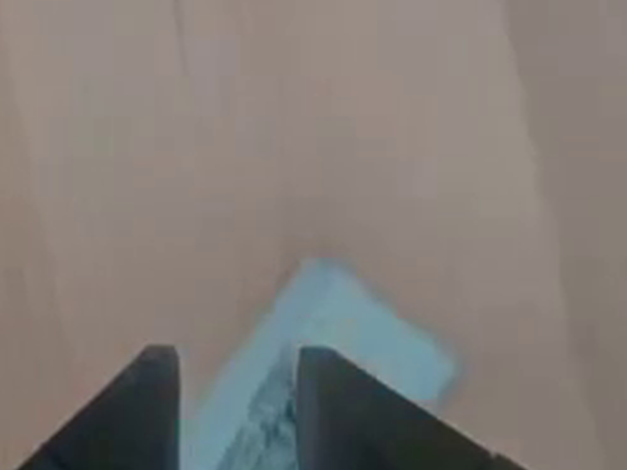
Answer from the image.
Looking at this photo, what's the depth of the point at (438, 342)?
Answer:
From the lens, the point at (438, 342) is about 6.4 inches away.
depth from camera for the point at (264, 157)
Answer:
The camera sees the point at (264, 157) at a depth of 6.3 inches.
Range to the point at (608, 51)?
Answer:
Relative to the camera, the point at (608, 51) sits at a depth of 6.4 inches.
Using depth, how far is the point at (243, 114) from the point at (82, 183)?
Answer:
The distance separating the point at (243, 114) and the point at (82, 183) is roughly 1.4 inches.
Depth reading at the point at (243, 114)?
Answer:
The range from the camera to the point at (243, 114) is 6.3 inches.
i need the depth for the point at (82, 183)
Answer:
Seen from the camera, the point at (82, 183) lies at a depth of 6.2 inches.
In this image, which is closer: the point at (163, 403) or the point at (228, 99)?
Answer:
In the depth comparison of the point at (163, 403) and the point at (228, 99), the closer one is the point at (163, 403).
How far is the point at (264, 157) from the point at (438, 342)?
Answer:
The point at (264, 157) and the point at (438, 342) sit about 1.9 inches from each other.
